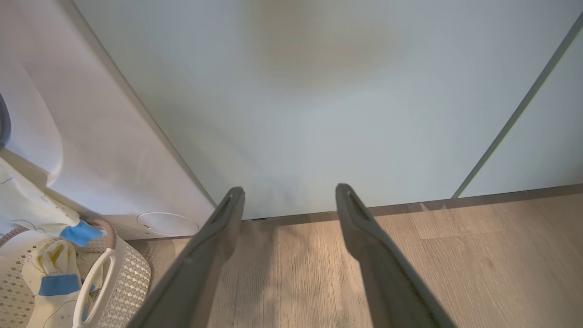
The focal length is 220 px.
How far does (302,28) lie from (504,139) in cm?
30.6

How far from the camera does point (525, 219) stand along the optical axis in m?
0.436

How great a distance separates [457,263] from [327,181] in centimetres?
30.8

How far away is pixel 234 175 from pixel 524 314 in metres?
0.520

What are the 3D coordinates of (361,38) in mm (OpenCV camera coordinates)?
(58, -105, 181)

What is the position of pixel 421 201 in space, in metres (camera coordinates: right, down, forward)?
(0.236, 0.066, 0.402)

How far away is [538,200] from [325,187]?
1.638ft

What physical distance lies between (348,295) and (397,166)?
248 millimetres

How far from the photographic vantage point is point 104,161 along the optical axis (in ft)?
0.912

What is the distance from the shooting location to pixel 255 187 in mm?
337

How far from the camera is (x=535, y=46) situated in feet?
0.628

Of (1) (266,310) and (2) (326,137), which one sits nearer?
(2) (326,137)

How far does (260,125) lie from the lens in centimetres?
24.6

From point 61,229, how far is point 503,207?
2.853ft

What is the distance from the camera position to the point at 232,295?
41.4cm

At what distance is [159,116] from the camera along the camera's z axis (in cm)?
22.8

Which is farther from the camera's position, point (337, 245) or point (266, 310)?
point (337, 245)

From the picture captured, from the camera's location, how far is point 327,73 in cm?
20.3

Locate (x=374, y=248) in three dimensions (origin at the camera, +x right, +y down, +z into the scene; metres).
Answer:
(0.028, 0.028, 0.074)

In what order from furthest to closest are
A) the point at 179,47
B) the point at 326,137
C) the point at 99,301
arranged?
the point at 99,301 → the point at 326,137 → the point at 179,47

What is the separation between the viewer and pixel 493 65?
205 millimetres

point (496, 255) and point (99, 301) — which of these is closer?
point (99, 301)

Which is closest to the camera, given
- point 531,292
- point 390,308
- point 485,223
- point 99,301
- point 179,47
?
point 390,308
